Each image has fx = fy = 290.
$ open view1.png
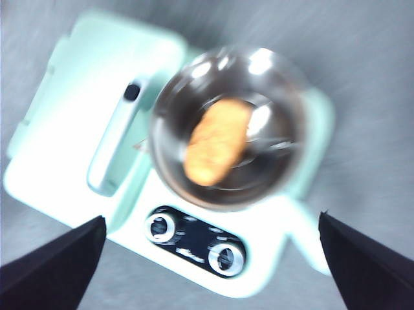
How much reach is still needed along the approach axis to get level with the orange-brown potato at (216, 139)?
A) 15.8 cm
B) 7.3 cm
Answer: A) 15.8 cm
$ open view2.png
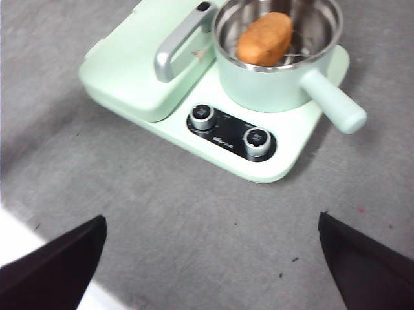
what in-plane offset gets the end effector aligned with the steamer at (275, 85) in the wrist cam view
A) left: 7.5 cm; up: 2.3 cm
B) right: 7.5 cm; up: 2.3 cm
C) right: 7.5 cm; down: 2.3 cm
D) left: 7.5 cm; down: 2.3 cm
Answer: B) right: 7.5 cm; up: 2.3 cm
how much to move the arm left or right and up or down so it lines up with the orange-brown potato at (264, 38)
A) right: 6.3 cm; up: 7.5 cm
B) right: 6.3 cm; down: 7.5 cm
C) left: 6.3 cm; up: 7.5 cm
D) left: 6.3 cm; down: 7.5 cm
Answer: A) right: 6.3 cm; up: 7.5 cm
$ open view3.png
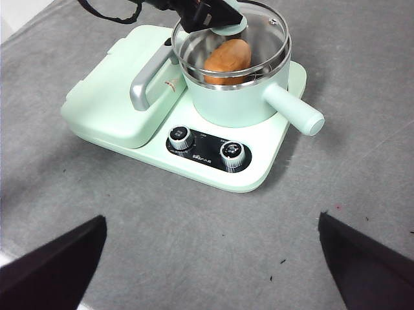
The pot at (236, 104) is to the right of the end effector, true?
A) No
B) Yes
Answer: B) Yes
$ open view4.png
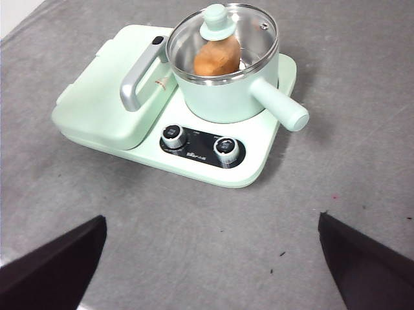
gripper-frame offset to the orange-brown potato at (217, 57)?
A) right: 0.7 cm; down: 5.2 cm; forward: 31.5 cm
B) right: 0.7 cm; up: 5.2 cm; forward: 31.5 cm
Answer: B) right: 0.7 cm; up: 5.2 cm; forward: 31.5 cm
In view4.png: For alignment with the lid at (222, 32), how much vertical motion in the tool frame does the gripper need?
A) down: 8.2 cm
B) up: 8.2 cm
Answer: B) up: 8.2 cm
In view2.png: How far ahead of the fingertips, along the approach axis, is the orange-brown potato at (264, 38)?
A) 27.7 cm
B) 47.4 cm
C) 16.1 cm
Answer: A) 27.7 cm
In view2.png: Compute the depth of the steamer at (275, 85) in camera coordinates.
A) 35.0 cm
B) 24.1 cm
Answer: A) 35.0 cm
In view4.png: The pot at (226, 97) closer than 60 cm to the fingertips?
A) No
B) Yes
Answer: B) Yes
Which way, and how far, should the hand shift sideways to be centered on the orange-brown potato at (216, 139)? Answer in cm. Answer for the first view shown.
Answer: right: 0.3 cm
